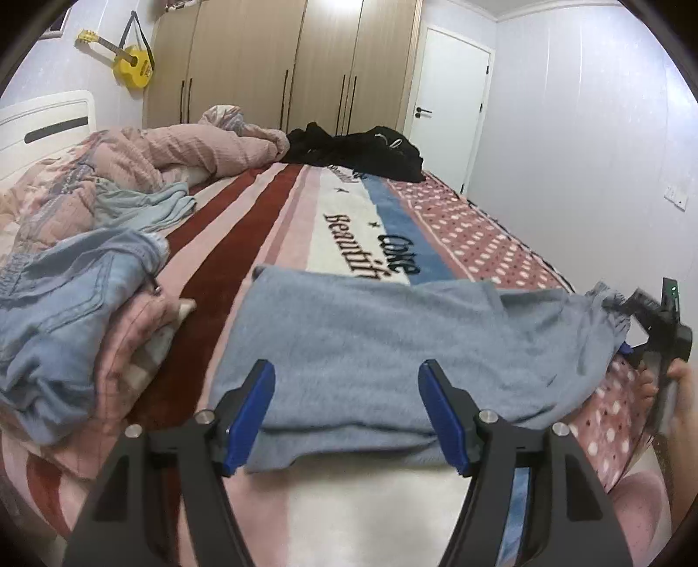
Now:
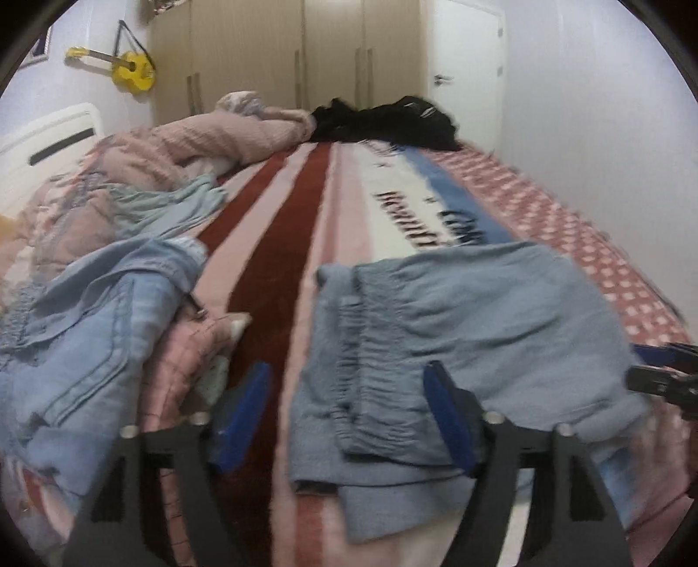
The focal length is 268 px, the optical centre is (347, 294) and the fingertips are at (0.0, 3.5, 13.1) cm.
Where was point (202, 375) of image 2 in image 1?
[152, 337]
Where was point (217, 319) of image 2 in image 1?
[168, 296]
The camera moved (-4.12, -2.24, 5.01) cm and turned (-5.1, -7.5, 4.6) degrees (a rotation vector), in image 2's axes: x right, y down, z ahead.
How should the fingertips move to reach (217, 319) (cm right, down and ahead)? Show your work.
Same point in image 1: (168, 296)
Lens distortion: large, but it has little effect on this depth
Corrected for the turn = (168, 296) rotated by (5.1, 7.5, -4.6) degrees = (214, 285)
Parallax in y = 285 - 319 = -34 px
Pixels from centre = 285 - 294 = -9 px
Depth = (focal length * move down - pixels from centre * move ahead) / parallax = (268 * (-2.24) - (-9) * 5.01) / (-34) = (-600.32 - (-45.09)) / (-34) = -555.23 / (-34) = 16.3 cm
Right of the camera ~ -8.6 cm
Down from the camera ~ 1.7 cm
Offset = (right, down, depth) - fingertips = (-8.6, 1.7, 16.3) - (0.0, 3.5, 13.1) = (-8.6, -1.8, 3.2) cm
Would the fingertips close on that exact spot? no
